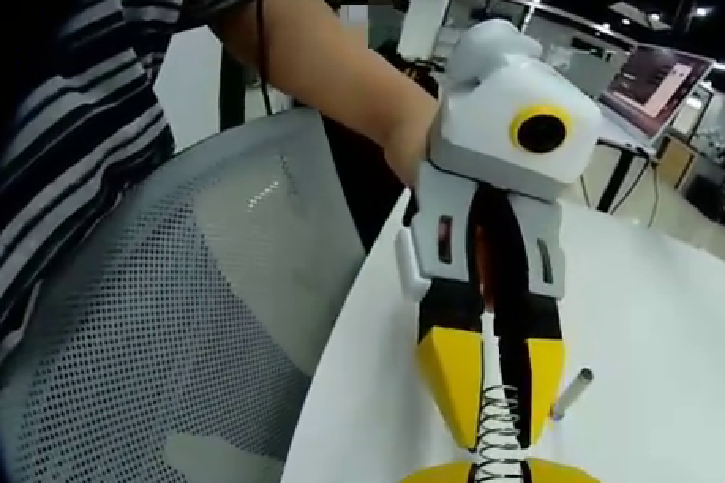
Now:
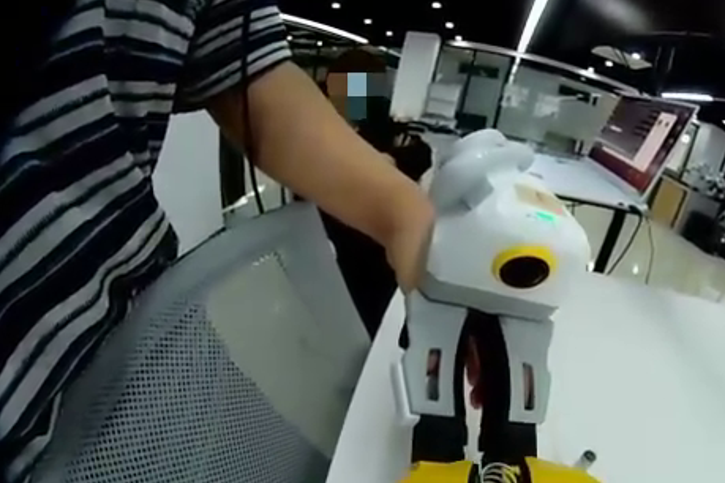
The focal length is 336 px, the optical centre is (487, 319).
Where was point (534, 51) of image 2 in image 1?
[549, 2]
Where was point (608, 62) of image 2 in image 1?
[626, 20]
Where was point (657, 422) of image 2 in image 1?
[655, 359]
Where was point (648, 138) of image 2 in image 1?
[661, 85]
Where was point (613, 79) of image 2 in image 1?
[629, 37]
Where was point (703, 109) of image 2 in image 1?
[719, 77]
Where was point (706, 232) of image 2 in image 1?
[710, 199]
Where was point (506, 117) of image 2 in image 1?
hidden
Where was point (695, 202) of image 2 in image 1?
[702, 167]
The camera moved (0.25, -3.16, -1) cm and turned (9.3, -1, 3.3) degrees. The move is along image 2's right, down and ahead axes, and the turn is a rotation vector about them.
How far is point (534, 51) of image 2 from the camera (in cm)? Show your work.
Same point in image 1: (549, 2)
Lens distortion: too large to triangulate
Depth by eye ~ 456.1 cm
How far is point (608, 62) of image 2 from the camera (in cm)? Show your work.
Same point in image 1: (626, 20)
Lens distortion: too large to triangulate
Depth by eye ~ 440.2 cm
